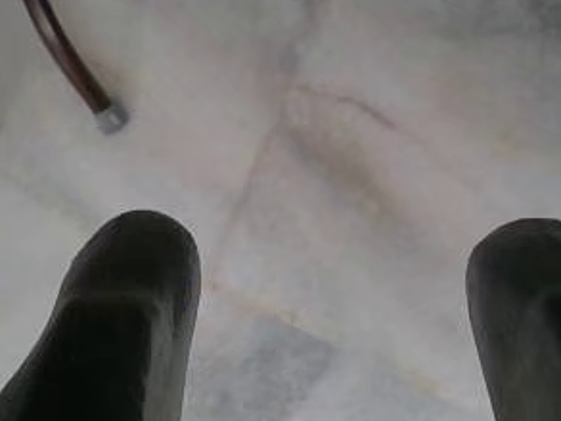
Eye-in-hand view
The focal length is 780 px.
measured depth of the surface at (179, 75) (m): 0.713
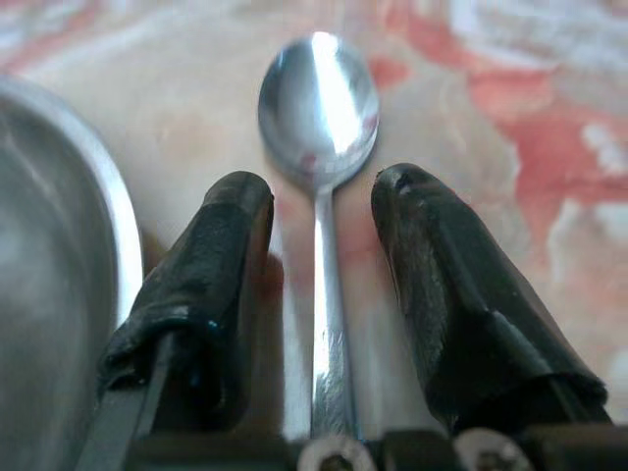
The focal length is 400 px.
measured depth of the surface at (614, 250) (m): 0.109
